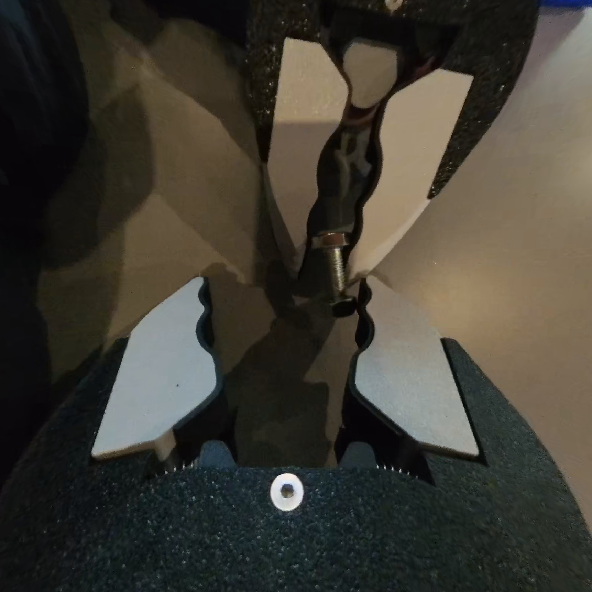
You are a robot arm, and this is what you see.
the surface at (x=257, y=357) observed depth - 0.141 metres
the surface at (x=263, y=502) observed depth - 0.046 metres
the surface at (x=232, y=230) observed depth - 0.155 metres
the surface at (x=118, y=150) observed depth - 0.154 metres
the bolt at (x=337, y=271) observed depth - 0.126 metres
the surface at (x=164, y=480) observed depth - 0.048 metres
